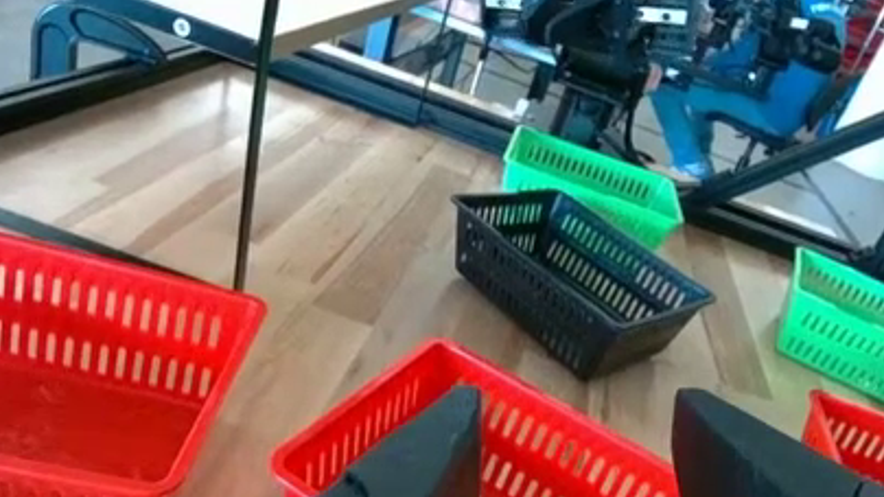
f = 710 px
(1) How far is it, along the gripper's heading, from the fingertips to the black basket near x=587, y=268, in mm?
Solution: Around 424 mm.
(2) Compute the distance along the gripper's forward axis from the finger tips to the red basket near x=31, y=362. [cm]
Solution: Around 17 cm.
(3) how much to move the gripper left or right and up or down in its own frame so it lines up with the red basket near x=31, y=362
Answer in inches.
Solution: Left by 9 in and down by 3 in.
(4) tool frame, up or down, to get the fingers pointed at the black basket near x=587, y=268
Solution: Down.
